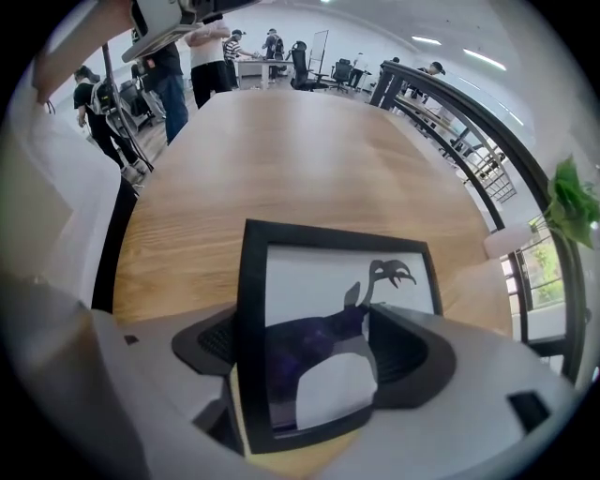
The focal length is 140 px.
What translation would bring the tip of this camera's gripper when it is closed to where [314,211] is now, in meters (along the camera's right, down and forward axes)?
(0.021, -0.083, 0.060)

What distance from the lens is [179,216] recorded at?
14.0 centimetres

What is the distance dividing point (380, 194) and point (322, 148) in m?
0.13

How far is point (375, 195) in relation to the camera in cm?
19.8

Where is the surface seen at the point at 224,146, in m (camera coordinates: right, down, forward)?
(-0.137, -0.157, 0.205)

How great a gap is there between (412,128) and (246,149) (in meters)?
0.67

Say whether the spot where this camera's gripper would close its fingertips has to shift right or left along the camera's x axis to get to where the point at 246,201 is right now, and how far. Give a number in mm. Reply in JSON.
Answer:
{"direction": "left", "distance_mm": 61}

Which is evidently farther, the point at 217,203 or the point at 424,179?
the point at 424,179

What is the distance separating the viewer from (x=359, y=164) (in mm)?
226

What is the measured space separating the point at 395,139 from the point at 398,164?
0.15 metres

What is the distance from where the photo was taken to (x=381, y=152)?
0.26 m

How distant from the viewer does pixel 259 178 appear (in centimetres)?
18.0

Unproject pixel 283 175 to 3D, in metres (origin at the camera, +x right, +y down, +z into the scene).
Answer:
(-0.027, -0.085, 0.188)

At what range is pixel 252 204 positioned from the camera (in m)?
0.16

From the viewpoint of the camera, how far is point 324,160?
0.21 metres

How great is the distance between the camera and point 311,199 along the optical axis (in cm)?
17.5

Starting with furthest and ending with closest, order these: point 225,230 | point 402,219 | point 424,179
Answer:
point 424,179 > point 402,219 > point 225,230

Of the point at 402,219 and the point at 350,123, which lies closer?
the point at 402,219

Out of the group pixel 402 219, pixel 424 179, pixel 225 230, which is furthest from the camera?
pixel 424 179

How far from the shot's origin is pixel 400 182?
0.23 metres

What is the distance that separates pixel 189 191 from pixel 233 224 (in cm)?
9.0

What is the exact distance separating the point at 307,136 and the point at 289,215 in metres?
0.19

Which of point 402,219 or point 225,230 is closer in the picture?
point 225,230

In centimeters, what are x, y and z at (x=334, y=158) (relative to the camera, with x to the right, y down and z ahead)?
(5.4, -13.2, 22.1)

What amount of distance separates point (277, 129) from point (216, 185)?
0.18 m

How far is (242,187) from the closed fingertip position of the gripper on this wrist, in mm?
151
